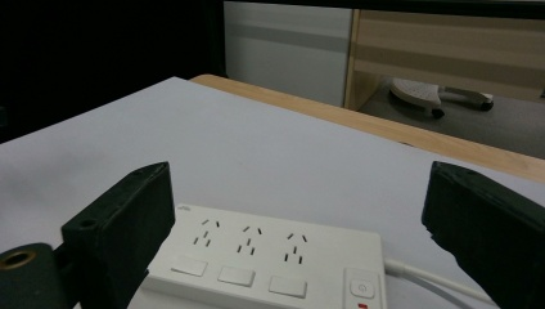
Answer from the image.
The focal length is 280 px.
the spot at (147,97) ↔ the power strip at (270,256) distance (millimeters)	500
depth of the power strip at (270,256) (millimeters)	248
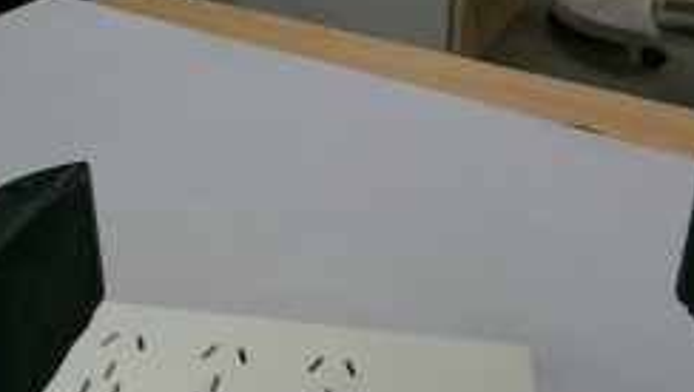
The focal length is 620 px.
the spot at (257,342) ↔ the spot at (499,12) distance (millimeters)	1782
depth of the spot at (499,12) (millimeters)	1851
